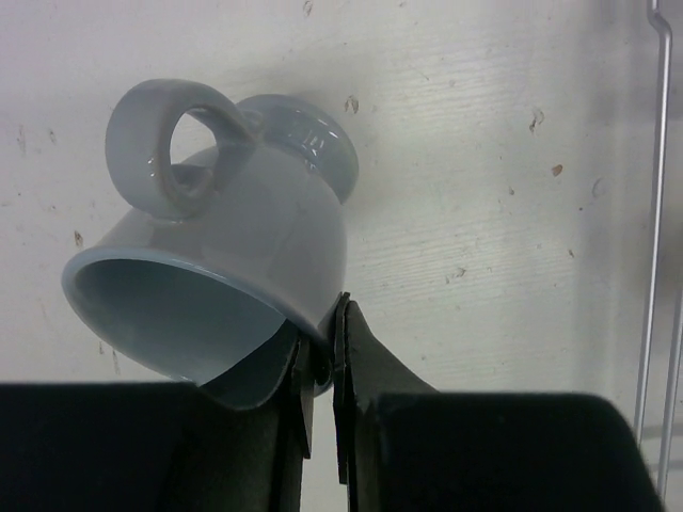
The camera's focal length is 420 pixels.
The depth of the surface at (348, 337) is 0.101 meters.
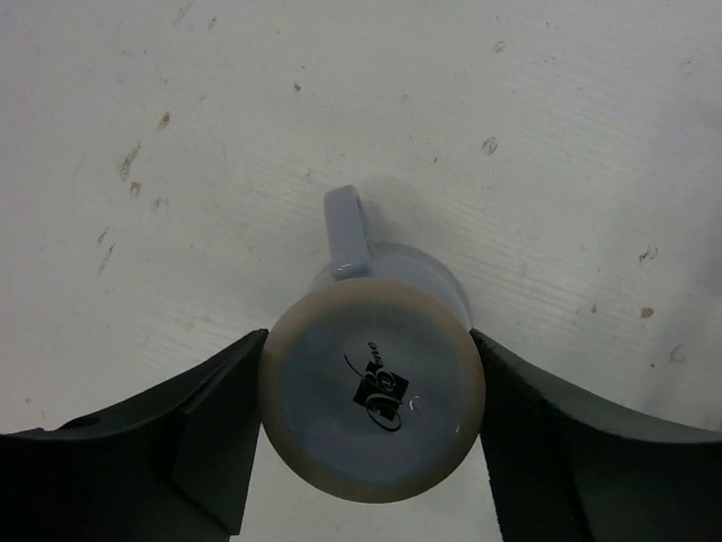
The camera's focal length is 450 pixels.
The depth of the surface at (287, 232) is 0.223 meters.
